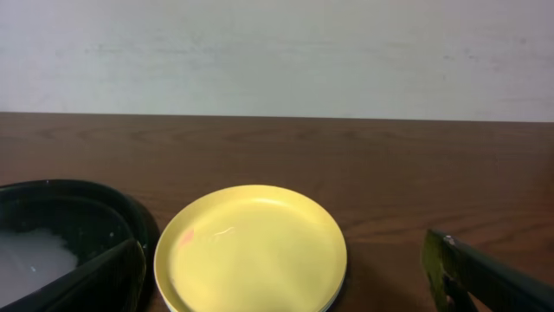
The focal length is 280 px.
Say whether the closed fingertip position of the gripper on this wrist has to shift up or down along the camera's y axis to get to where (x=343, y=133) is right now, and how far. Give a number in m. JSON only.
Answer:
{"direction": "up", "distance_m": 0.077}

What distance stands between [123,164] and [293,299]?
36.4cm

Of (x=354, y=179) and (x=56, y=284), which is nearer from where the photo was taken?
(x=56, y=284)

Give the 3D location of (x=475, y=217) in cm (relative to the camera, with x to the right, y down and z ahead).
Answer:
(25.6, 7.9, 35.4)

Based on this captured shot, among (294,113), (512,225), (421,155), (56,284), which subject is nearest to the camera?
(56,284)

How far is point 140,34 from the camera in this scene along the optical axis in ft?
1.800

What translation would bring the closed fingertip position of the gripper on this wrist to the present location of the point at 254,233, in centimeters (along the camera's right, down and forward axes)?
(-2.2, 5.5, 22.6)

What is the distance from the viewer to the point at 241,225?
1.085ft

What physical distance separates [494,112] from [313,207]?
526 mm

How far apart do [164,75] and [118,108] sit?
0.147 metres

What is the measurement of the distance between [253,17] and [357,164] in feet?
1.091

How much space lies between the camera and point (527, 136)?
0.546 meters

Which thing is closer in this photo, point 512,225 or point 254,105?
point 512,225

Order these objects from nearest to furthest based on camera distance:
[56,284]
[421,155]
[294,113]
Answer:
1. [56,284]
2. [421,155]
3. [294,113]

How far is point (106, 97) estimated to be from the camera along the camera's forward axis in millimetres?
624

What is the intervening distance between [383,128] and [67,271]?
55.7 centimetres

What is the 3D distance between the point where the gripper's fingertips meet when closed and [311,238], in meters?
0.229

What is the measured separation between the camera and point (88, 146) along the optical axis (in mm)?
524

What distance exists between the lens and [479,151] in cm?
49.7

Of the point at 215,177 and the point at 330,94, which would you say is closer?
the point at 215,177

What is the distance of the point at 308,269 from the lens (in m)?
0.281

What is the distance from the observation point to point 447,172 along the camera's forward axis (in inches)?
17.27

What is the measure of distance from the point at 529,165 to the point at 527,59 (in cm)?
23.5

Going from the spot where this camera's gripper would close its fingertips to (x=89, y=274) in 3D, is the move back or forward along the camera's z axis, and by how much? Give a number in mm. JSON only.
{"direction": "back", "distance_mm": 24}

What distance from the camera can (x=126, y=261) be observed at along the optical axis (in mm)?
86

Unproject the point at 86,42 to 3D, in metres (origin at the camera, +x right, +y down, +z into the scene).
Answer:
(-0.379, -0.228, 0.562)

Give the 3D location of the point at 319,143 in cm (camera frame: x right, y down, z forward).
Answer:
(8.5, -2.1, 52.8)
